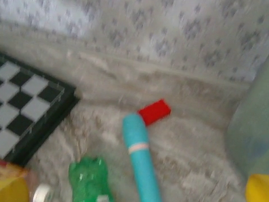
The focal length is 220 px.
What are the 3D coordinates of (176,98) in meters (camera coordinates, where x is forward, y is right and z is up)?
(0.476, 0.091, 0.005)

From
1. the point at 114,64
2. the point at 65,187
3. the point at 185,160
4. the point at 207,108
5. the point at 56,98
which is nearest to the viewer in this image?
the point at 65,187

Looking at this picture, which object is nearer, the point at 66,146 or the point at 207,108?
the point at 66,146

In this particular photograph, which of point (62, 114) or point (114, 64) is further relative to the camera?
point (114, 64)

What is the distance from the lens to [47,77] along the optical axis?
1.498 ft

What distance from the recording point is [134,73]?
518 millimetres

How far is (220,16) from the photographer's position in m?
0.42

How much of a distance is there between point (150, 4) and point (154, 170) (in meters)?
0.32

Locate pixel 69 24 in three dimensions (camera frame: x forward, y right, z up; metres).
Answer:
(0.548, -0.162, 0.189)

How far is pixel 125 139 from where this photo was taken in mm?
389

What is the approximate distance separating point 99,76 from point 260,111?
343 mm

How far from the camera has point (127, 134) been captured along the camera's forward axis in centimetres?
38.7

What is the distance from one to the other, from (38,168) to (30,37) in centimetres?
37.5

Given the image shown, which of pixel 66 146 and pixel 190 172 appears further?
pixel 66 146

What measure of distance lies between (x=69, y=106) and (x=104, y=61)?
15.1cm

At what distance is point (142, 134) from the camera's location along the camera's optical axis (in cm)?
38.3

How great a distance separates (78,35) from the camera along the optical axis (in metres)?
0.57

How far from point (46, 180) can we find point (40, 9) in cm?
40.2

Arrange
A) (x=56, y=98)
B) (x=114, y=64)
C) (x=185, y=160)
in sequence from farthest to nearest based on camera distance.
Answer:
(x=114, y=64), (x=56, y=98), (x=185, y=160)

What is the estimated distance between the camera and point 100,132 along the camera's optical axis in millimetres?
430

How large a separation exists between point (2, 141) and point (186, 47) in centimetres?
41.1

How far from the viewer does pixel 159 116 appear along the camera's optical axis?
43.1cm

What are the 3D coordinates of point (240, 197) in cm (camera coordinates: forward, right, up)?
(36.0, 17.5, -16.0)
